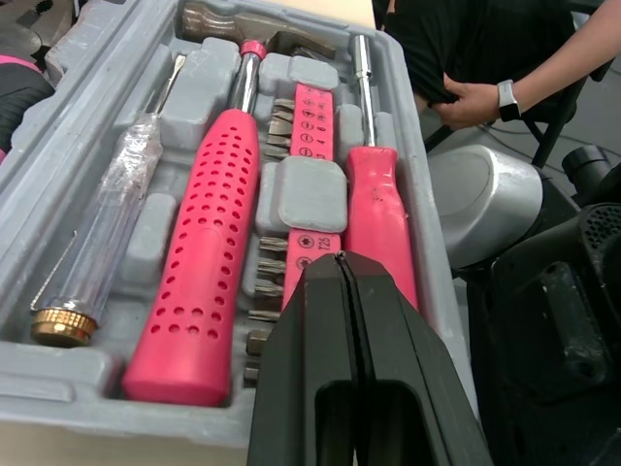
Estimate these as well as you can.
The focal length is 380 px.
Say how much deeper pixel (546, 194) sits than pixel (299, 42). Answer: 8.2 centimeters.
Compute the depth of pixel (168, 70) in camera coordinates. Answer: 15.9 centimeters.
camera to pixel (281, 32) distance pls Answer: 19.0 centimeters.
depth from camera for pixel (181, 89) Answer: 14.7 centimeters.
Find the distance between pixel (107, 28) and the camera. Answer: 15.8 centimeters.
